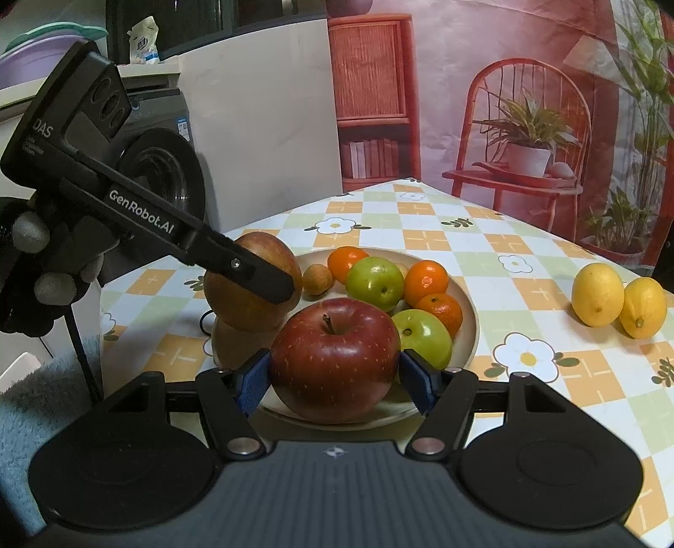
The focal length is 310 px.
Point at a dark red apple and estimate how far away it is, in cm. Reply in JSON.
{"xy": [335, 353], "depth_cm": 11.4}
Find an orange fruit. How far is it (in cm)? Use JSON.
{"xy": [340, 261], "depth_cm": 28.0}
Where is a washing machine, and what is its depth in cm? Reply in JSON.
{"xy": [153, 147], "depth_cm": 86.0}
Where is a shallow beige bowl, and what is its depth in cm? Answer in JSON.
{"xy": [232, 347], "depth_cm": 21.3}
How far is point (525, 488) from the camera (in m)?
0.04
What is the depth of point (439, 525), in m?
0.04
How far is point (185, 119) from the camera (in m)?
1.03
